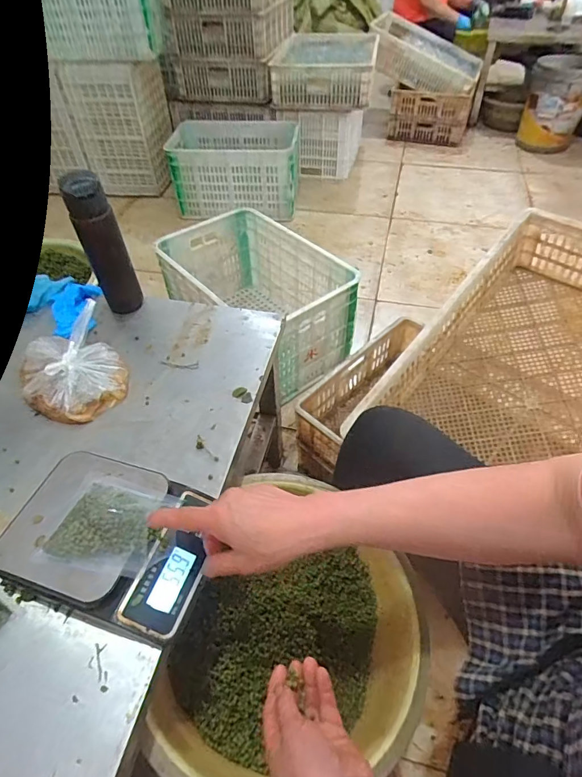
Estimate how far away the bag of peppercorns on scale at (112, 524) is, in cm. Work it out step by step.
Opposite edges: (42, 550), (183, 499)
Physical span ≈ 15.5 cm
Apparent span = √((183 − 42)² + (550 − 499)²) = 150 px
Focal length ≈ 430 px
Distance = focal length × physical span ÷ apparent span = 430 × 15.5 ÷ 150 = 44.4 cm
